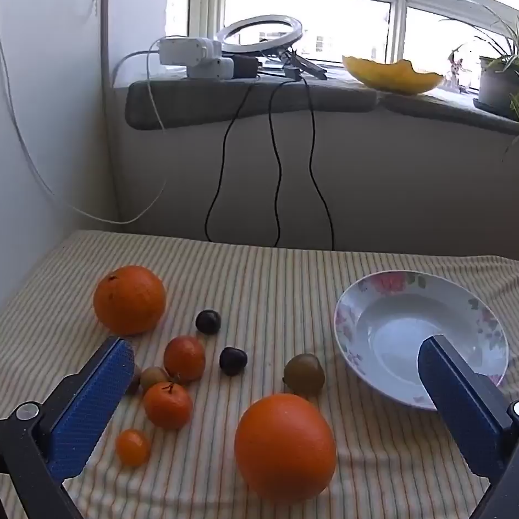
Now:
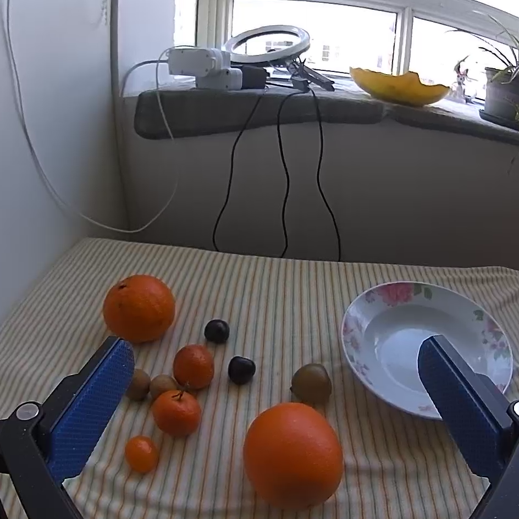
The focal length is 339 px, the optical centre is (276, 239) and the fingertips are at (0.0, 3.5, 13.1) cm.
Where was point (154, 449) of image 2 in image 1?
[145, 442]
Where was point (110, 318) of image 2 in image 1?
[100, 310]
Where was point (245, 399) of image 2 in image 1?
[237, 390]
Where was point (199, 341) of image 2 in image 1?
[190, 332]
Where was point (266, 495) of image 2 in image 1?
[259, 488]
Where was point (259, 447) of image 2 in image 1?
[251, 440]
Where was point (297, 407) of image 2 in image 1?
[289, 399]
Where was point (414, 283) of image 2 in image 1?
[407, 272]
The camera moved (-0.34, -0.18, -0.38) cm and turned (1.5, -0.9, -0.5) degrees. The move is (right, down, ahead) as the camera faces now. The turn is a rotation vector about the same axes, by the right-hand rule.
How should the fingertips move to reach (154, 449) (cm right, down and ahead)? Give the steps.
In image 1: (145, 442)
Lens distortion: too large to triangulate
Estimated depth ≈ 19.8 cm
Right of the camera ≈ -8.8 cm
Down from the camera ≈ 15.1 cm
From the fingertips = (right, down, depth) − fingertips = (-8.8, 15.1, 19.8) − (0.0, 3.5, 13.1) = (-8.8, 11.6, 6.7) cm
Between the fingers? no
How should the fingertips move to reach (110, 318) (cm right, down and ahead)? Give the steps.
In image 1: (100, 310)
Lens distortion: too large to triangulate
Estimated depth ≈ 27.9 cm
Right of the camera ≈ -15.3 cm
Down from the camera ≈ 7.2 cm
From the fingertips = (right, down, depth) − fingertips = (-15.3, 7.2, 27.9) − (0.0, 3.5, 13.1) = (-15.3, 3.7, 14.8) cm
Between the fingers? no
